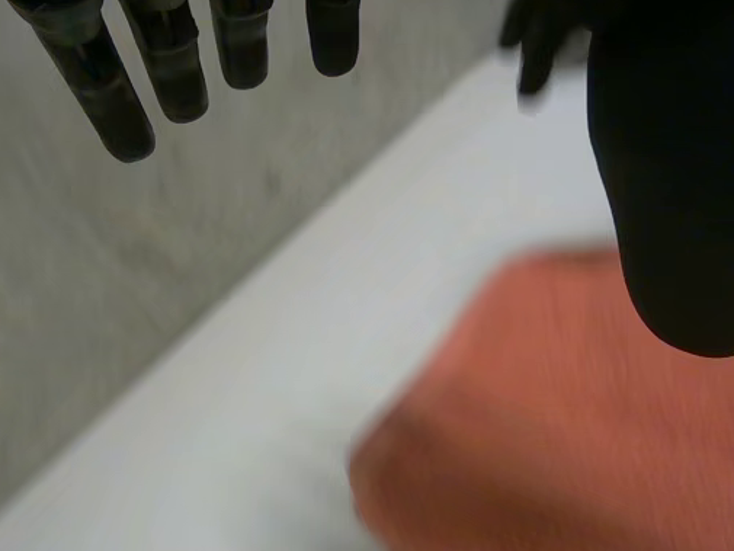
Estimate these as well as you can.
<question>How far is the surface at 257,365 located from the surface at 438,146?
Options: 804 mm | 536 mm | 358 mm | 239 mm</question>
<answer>358 mm</answer>
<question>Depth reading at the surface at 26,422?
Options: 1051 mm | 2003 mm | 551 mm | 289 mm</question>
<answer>551 mm</answer>
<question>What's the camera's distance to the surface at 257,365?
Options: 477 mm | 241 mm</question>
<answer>477 mm</answer>
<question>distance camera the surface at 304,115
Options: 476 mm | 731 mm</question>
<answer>731 mm</answer>
